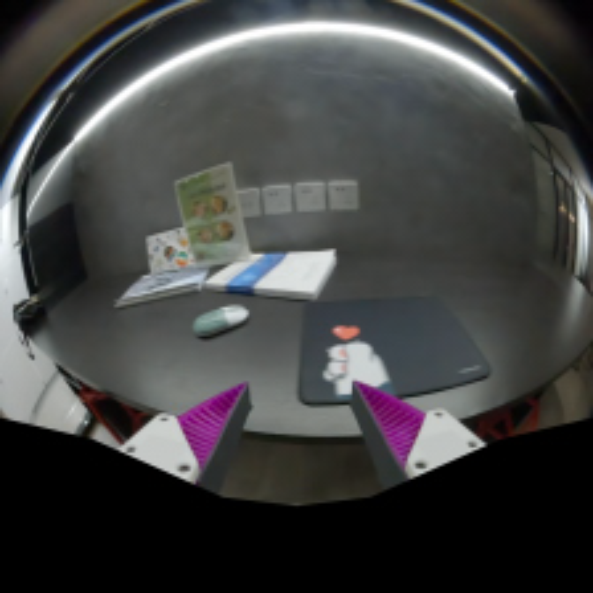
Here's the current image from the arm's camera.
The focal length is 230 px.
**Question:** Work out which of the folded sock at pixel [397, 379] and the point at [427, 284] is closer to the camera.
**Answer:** I don't see any folded sock in this image.

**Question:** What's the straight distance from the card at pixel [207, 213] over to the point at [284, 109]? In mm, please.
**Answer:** I'd say 412 mm.

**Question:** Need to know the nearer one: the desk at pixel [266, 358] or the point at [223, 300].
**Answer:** The desk at pixel [266, 358] is closer.

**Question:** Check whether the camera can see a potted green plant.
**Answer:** No.

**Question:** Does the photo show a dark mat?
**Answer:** Yes.

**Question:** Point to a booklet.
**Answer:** [273, 273]

